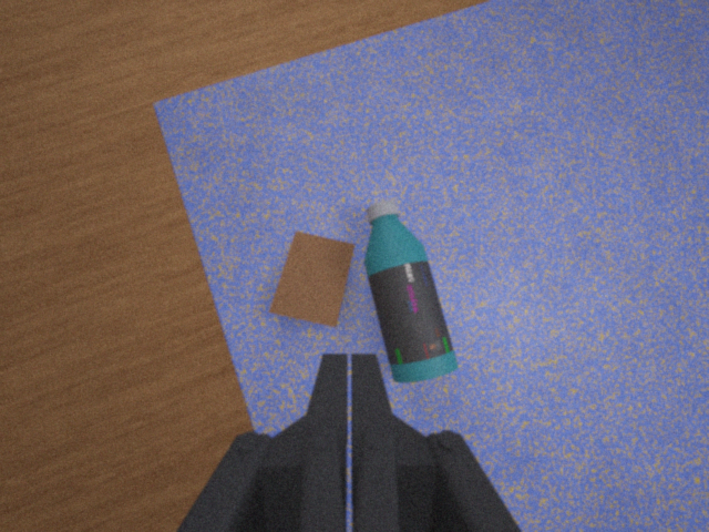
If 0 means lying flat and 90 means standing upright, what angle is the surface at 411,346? Approx. 22°
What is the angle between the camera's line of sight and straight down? Approx. 11°
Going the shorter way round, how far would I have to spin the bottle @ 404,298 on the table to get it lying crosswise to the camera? Approx. 77°
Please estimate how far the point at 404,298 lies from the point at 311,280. Approx. 97 mm
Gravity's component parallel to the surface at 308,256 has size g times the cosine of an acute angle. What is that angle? Approx. 77°
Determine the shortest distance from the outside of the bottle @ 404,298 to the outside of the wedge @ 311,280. Approx. 18 mm
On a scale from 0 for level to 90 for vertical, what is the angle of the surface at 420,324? Approx. 1°
